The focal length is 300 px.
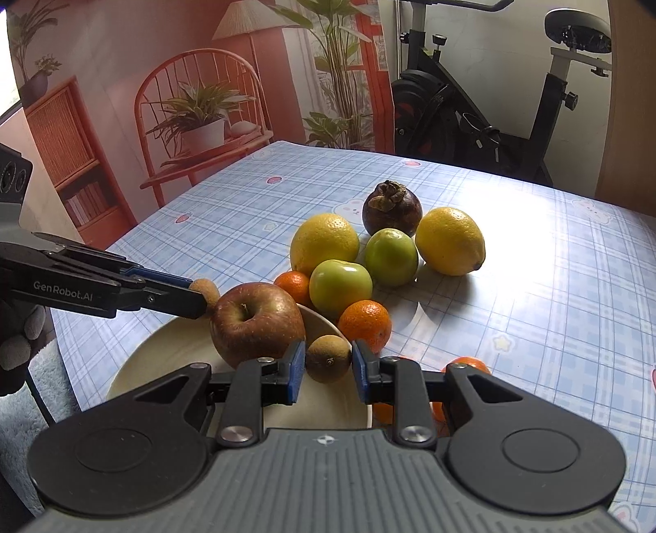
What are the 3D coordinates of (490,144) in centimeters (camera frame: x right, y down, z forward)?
(45.1, -34.3, 69.7)

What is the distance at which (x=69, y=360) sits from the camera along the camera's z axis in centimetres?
25.0

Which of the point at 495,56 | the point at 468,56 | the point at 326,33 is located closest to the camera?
the point at 326,33

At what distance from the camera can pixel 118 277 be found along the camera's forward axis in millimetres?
150

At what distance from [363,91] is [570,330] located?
1079mm

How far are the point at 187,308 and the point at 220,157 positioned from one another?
0.86 meters

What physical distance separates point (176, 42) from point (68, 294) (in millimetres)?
911

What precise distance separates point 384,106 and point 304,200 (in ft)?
2.90

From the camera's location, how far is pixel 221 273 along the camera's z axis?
1.046 feet

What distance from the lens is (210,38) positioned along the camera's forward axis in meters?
0.67

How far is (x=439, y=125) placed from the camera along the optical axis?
1026mm

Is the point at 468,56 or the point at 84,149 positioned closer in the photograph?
the point at 84,149

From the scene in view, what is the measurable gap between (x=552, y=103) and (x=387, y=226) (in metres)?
0.79

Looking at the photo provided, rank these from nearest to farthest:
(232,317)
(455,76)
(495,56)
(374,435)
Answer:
1. (374,435)
2. (232,317)
3. (495,56)
4. (455,76)

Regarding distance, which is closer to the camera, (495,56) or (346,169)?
(346,169)

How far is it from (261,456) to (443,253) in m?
0.22

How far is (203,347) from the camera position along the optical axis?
23.6 centimetres

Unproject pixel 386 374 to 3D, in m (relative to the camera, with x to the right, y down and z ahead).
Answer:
(0.021, 0.035, 0.098)

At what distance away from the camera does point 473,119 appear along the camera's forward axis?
74.9 centimetres

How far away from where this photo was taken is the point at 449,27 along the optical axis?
3.125 ft

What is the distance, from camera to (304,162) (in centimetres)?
52.7

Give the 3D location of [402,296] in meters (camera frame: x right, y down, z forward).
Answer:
(0.065, 0.022, 0.250)
